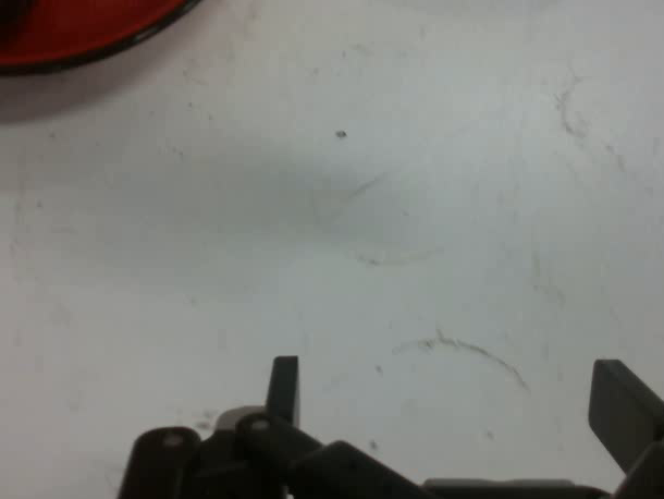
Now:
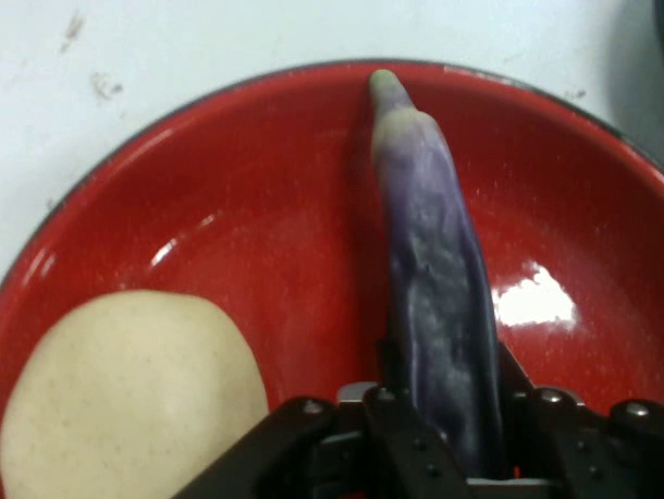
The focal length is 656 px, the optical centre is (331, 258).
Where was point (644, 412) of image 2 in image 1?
out of view
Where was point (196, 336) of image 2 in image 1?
out of view
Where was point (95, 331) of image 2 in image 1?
out of view
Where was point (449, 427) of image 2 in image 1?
out of view
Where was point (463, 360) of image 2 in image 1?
out of view
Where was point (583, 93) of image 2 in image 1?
out of view
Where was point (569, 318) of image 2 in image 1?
out of view
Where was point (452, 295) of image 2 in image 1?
out of view
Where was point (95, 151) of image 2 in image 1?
out of view
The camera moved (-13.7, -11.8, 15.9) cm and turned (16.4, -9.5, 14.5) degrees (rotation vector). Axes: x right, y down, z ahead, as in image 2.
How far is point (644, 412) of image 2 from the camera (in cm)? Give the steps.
Match in image 1: out of view, so can't triangulate
Depth: about 13.7 cm
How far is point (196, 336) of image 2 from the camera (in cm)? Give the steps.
Match in image 1: out of view, so can't triangulate
Depth: about 19.5 cm
